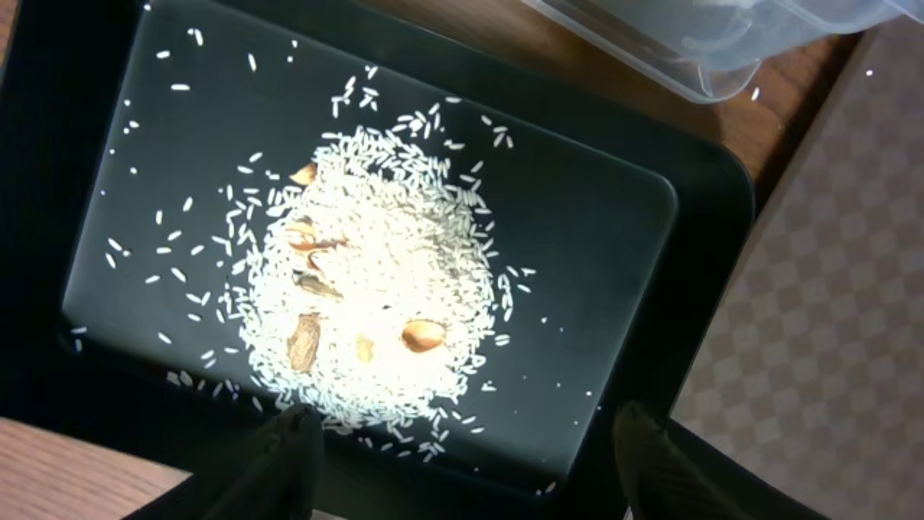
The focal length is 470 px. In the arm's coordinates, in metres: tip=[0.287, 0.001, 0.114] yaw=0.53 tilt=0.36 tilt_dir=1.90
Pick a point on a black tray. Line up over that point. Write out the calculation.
Black tray: pixel (59, 98)
Going straight down, the gripper lands at: (444, 309)
Error right in the image ~ -0.148 m
Error up in the image ~ 0.086 m
Image right, in the arm's axes = (cos(yaw), sin(yaw)) = (cos(0.53), sin(0.53)) = (0.863, 0.506)
Image up, in the arm's axes = (-sin(yaw), cos(yaw)) = (-0.506, 0.863)
Move = error right * image right + error up * image up = -0.148 * (0.863, 0.506) + 0.086 * (-0.506, 0.863) = (-0.171, -0.001) m
New position = tip + move = (0.287, 0.001) + (-0.171, -0.001) = (0.116, 0.000) m
Distance to move = sqrt((-0.171)**2 + (-0.001)**2) = 0.171 m
Lined up to begin with (within 0.02 m)? 0.171 >= 0.02, so no
